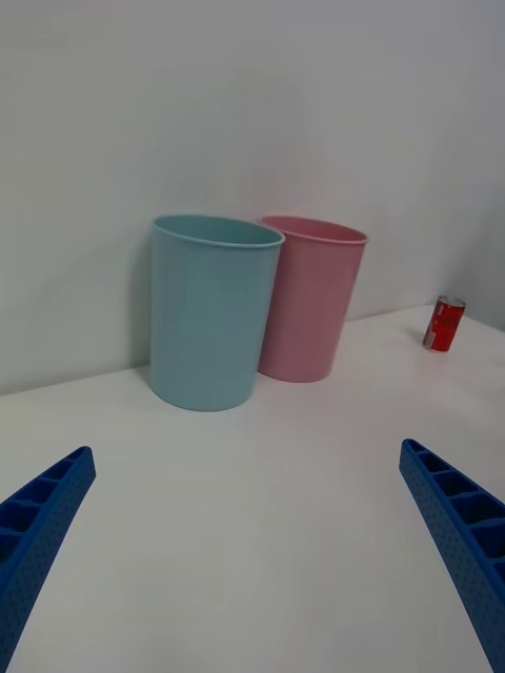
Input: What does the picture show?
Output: A light blue bin and a pink bin stand side by side near a white wall, with a small red can off to the right and two blue gripper fingers in the foreground.
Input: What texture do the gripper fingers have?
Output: The gripper fingers have a fine dotted texture along their edges and ribbed openings.
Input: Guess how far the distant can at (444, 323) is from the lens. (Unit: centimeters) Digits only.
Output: 79.2
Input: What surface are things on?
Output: A plain white surface
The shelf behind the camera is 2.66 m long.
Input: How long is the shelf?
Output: The shelf is 2.66 m long.
